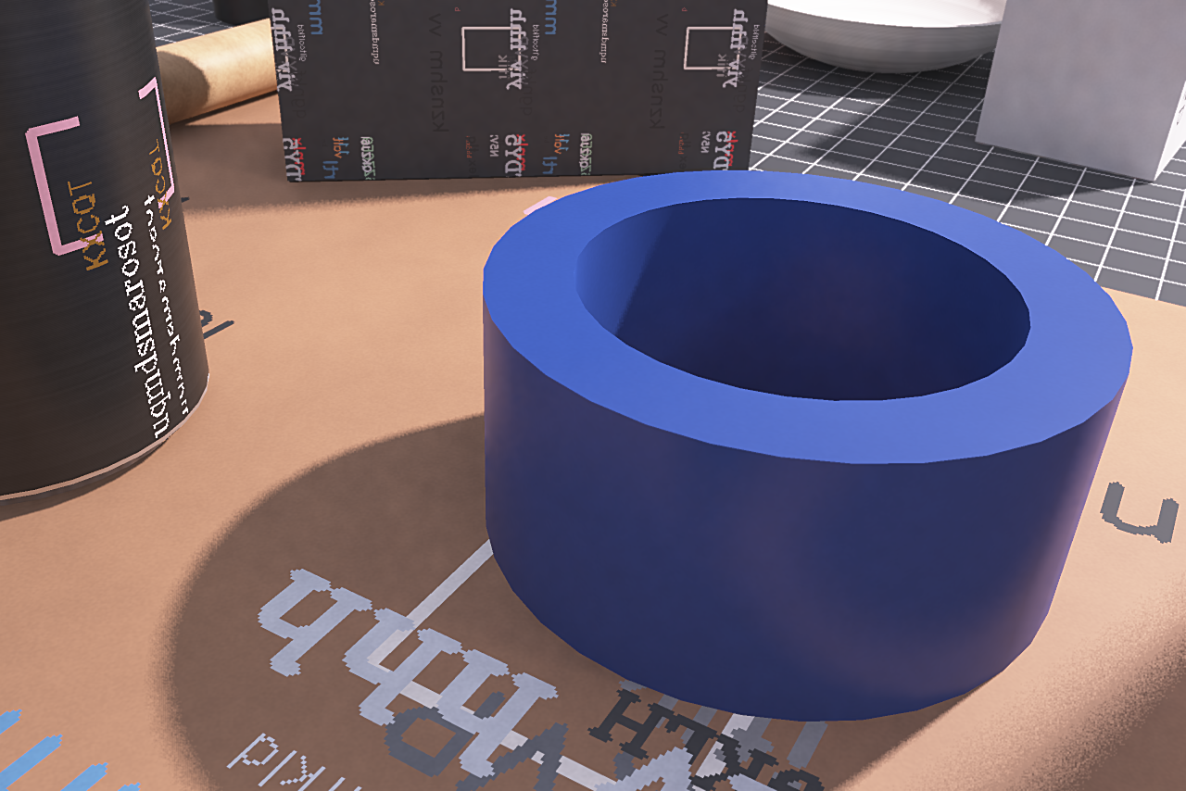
<question>Range to the spot at pixel (94, 445)? I need it in cm. Return JSON.</question>
<answer>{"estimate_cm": 20.7}</answer>
<question>Range to the bowl located at (885, 38)? I need it in cm. Return JSON.</question>
<answer>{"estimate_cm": 44.2}</answer>
<question>Range to the spot at pixel (557, 719)? I need it in cm. Return JSON.</question>
<answer>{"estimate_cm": 16.9}</answer>
